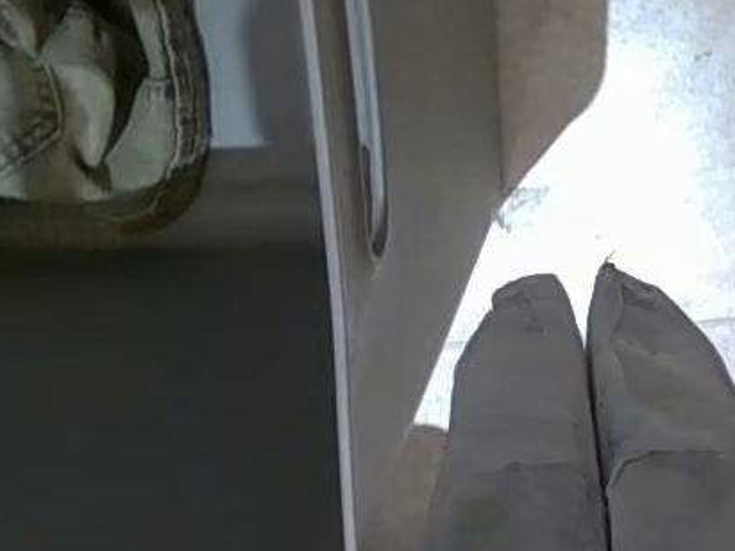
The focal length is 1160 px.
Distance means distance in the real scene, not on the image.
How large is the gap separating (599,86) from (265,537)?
282 mm

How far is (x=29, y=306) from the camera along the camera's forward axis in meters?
0.52

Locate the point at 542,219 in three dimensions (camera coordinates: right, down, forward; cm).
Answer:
(8.4, -2.6, 53.9)

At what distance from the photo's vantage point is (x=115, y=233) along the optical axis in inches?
22.66

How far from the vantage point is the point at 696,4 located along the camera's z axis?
489mm

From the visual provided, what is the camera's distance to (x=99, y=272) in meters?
0.55

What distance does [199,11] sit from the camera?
544 millimetres

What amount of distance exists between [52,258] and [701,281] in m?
0.31

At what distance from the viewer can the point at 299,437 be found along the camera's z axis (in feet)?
1.21

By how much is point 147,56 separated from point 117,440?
0.20 metres

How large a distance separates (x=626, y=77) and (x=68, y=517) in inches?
11.99

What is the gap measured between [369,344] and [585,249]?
1.024ft

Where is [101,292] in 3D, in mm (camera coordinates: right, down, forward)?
(-115, 9, 527)

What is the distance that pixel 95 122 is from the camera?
0.52 meters

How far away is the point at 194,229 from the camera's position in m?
0.57

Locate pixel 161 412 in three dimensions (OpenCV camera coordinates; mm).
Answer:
(-69, 48, 404)

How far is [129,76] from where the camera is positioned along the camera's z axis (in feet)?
1.72
